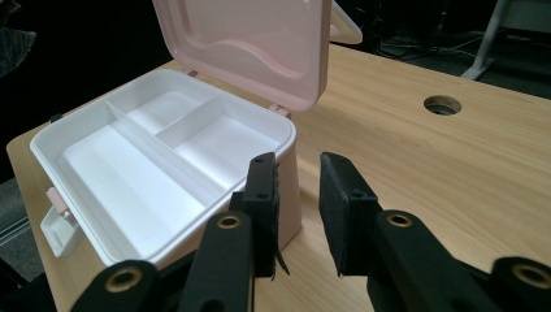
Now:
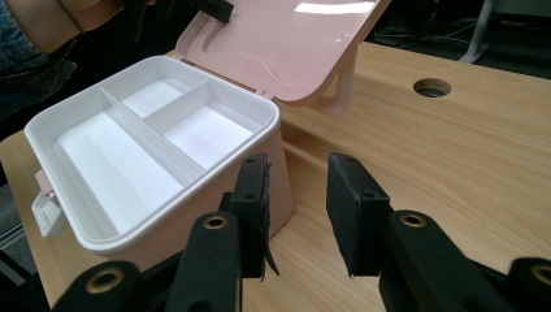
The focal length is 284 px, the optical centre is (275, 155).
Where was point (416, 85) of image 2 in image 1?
[426, 101]
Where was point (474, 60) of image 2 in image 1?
[480, 73]
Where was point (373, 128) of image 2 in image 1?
[383, 144]
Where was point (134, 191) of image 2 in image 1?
[148, 205]
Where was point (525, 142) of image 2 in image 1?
[537, 165]
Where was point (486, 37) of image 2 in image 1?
[492, 50]
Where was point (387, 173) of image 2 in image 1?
[397, 191]
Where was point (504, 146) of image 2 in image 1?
[516, 168]
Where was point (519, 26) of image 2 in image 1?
[525, 41]
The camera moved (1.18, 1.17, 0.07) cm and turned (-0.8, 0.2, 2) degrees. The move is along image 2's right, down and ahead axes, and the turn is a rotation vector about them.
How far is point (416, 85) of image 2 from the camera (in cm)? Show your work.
Match in image 1: (426, 101)
Lens distortion: small
Corrected for the turn = (426, 101) rotated by (0.8, -0.2, -2) degrees = (423, 92)
Disparity in x = 423 - 416 = 7 px, too small to triangulate
Depth by eye: about 43.0 cm
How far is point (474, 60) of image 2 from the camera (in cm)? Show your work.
Match in image 1: (480, 73)
Lens distortion: small
Corrected for the turn = (480, 73) rotated by (0.8, -0.2, -2) degrees = (476, 62)
Disparity in x = 476 - 474 = 2 px, too small to triangulate
Depth by eye: about 146.5 cm
